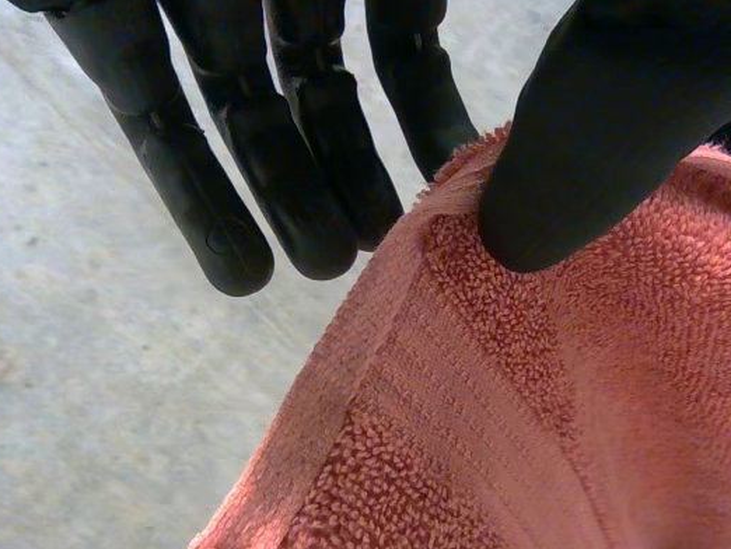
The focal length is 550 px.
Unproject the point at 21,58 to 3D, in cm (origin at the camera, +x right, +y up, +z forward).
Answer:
(-40.1, 25.3, 65.6)

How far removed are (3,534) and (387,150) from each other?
653 millimetres

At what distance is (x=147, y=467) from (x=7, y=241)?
0.296m

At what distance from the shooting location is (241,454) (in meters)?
0.670

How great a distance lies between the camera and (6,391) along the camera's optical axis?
59.4 centimetres

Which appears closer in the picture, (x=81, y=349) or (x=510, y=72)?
(x=81, y=349)

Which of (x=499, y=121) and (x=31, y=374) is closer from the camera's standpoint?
(x=31, y=374)

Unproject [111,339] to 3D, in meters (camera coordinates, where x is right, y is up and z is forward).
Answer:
(-0.292, -0.075, 0.639)

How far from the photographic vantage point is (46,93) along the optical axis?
2.162 feet

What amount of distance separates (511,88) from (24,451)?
858 mm

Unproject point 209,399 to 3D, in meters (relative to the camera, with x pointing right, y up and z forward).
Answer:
(-0.188, -0.152, 0.667)

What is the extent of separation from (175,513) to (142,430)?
0.338 feet

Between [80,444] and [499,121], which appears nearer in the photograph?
[80,444]

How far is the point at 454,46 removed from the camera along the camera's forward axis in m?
0.891

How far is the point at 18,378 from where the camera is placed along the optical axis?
0.600 m

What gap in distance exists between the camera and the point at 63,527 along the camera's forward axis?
23.30 inches

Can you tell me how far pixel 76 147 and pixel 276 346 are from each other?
33.6 cm

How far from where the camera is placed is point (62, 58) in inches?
26.50

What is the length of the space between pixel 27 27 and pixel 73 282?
309 mm

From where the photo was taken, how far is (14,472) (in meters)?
0.584

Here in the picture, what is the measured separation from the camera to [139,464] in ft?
2.061
